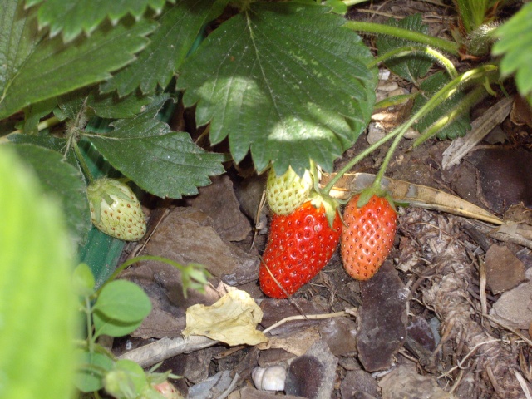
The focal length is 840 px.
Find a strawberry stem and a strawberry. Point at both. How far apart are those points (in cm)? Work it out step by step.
Strawberry stem: pixel (409, 123), depth ≈ 29.6 cm
Strawberry: pixel (298, 247), depth ≈ 29.7 cm
Gap in the image plane ≈ 5.8 cm
Depth gap = 29.7 - 29.6 = 0.1 cm
Distance = sqrt(gap in the image plane^2 + depth gap^2) = sqrt(5.8^2 + 0.1^2) = 5.8 cm
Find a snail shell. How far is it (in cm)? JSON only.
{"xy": [269, 377], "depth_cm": 28.8}
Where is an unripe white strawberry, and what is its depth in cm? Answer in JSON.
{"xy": [115, 209], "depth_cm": 29.8}
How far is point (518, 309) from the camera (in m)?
0.29
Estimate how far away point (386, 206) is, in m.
0.30
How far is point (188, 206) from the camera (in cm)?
32.7
